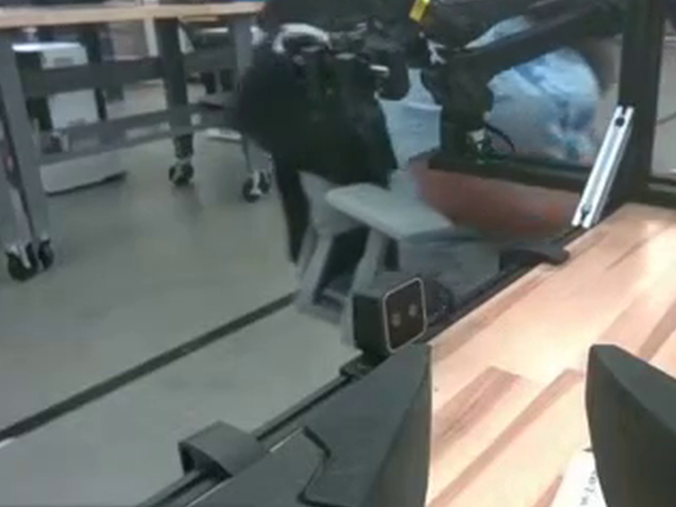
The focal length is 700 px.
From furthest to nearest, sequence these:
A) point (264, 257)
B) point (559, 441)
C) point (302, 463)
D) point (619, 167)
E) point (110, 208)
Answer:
point (110, 208), point (264, 257), point (619, 167), point (559, 441), point (302, 463)

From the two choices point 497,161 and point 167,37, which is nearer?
point 497,161

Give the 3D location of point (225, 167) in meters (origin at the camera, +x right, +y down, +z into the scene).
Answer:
(-0.610, -0.480, 4.042)

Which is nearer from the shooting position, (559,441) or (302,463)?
(302,463)

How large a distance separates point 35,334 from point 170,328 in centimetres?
41.1

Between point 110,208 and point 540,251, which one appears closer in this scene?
point 540,251

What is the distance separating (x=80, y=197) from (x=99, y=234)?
618 millimetres

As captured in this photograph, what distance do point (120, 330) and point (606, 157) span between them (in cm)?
187.6

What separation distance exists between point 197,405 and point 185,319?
0.52 m

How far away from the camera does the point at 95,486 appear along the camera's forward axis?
1610mm

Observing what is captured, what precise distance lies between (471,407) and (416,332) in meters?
0.08

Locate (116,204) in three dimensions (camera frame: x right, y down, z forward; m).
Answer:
(-1.045, -0.237, 3.547)

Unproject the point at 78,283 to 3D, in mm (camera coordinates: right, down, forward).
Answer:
(-924, 108, 2686)

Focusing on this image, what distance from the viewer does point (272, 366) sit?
6.641ft

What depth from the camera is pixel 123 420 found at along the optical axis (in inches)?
72.64

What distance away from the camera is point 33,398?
1952mm

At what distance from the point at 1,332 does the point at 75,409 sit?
1.969 feet

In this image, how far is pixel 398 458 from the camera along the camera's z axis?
2.91 inches

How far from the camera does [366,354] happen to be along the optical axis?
1.541 ft

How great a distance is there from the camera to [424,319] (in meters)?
0.49

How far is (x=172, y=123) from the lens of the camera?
3.68m

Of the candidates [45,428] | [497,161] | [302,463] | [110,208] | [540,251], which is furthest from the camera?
[110,208]

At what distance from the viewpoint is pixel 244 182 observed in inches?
145.23
